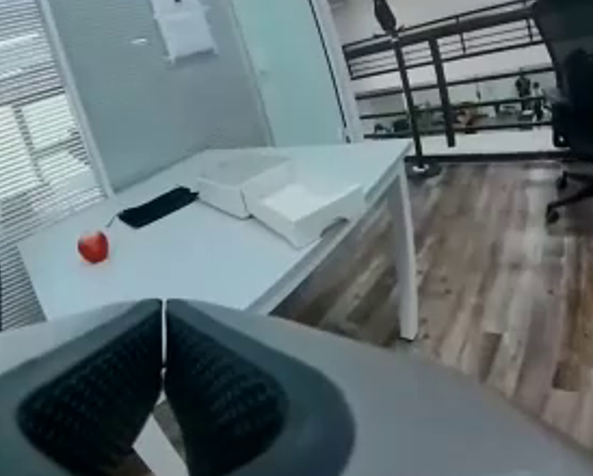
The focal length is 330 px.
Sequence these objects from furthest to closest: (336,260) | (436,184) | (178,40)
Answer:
(436,184) → (336,260) → (178,40)

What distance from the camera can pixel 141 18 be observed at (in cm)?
111.3

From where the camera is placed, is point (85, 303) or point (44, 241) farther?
point (44, 241)

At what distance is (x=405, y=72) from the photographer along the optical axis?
2.13 m

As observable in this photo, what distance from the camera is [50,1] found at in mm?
780

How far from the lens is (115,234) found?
84.5 centimetres

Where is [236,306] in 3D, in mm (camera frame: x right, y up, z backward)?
(-87, -106, -519)

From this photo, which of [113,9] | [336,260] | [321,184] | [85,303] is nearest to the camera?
[85,303]

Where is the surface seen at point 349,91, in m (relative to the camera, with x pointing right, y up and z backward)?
(0.472, 1.115, -2.517)

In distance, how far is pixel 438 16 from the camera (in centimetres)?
322.4

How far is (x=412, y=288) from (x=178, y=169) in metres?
1.01

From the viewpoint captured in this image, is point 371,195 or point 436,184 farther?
point 436,184

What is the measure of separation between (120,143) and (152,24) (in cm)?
60.2

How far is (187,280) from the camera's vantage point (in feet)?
1.97

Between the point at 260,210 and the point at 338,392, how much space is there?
0.63 metres

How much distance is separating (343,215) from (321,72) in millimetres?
2053

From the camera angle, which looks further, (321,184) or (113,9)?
(113,9)

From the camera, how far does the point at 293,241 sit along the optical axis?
0.62 metres

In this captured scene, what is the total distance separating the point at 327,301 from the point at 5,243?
136.9cm

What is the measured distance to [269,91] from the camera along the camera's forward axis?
1.88 meters

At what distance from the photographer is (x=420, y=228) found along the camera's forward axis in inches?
75.76

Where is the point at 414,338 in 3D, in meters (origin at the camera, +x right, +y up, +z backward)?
(0.444, -0.379, -1.317)

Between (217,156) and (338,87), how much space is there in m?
1.53
